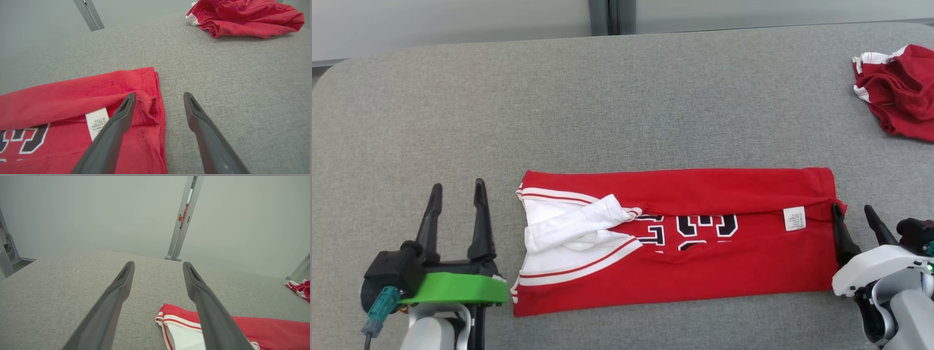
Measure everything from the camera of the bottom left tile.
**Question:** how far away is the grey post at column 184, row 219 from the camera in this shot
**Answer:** 0.663 m

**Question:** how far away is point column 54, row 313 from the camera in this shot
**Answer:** 0.193 m

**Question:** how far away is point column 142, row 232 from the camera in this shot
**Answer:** 0.690 m

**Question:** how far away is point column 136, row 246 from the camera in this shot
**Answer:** 0.730 m

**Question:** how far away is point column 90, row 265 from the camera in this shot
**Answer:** 0.324 m

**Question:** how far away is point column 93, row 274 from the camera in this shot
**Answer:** 0.291 m

